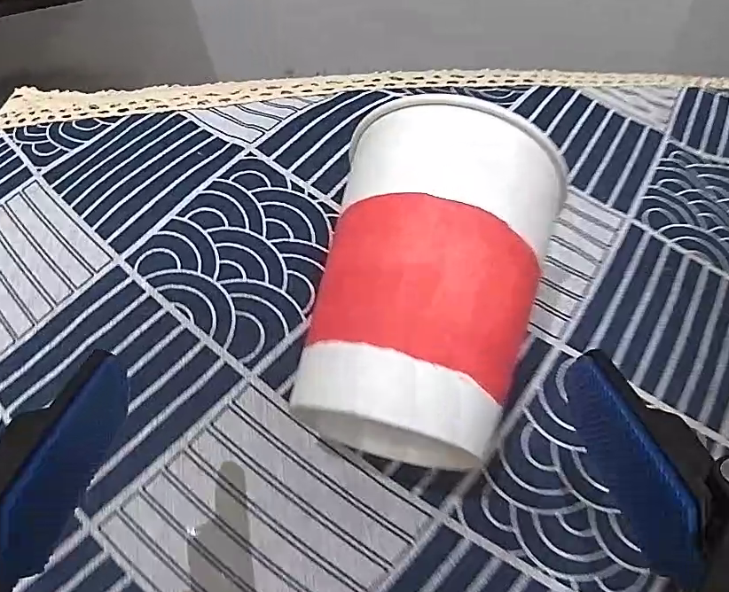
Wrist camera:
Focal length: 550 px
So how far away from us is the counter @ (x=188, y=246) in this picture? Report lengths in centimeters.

20.3 centimeters or so.

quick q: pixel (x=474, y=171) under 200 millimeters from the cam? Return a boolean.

true

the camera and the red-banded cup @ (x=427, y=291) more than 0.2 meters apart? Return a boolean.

false

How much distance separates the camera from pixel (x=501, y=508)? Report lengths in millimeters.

Somewhere near 155 millimeters.

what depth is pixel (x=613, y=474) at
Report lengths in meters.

That's 0.094 meters.

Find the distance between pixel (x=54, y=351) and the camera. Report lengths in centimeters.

The depth is 17.6 centimeters.

